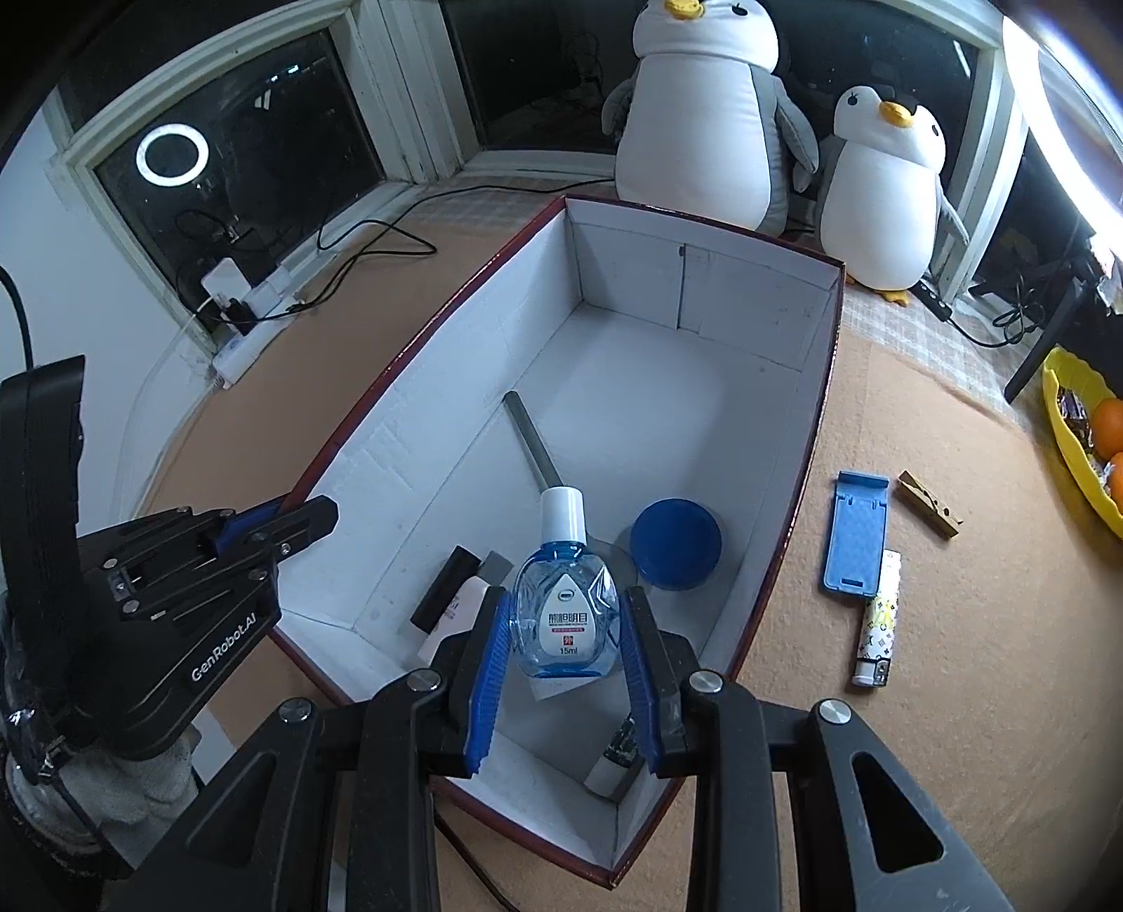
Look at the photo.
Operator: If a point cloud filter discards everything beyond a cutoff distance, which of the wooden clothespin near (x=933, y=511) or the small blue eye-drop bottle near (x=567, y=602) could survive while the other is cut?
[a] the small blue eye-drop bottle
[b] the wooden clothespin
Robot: a
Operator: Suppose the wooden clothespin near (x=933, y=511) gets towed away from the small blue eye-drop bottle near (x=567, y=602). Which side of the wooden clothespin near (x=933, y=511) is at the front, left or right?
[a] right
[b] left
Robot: a
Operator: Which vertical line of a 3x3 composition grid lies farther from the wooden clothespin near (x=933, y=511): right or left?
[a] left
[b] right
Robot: a
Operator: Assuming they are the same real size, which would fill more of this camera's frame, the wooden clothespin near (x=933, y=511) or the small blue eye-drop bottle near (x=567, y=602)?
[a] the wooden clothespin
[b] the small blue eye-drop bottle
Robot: b
